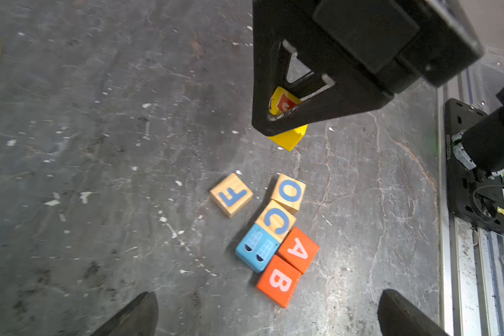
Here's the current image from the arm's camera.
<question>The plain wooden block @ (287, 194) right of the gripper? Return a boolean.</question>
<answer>True</answer>
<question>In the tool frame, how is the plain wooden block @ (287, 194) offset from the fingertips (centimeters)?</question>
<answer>right by 2.0, down by 3.2, forward by 13.9</answer>
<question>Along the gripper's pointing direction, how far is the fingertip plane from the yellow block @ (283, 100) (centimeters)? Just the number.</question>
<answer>9.2</answer>
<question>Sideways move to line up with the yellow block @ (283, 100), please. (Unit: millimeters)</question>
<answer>right by 10</answer>
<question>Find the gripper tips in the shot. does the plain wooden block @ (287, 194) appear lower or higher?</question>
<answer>Higher</answer>
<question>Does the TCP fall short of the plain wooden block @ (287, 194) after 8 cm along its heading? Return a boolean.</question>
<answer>True</answer>
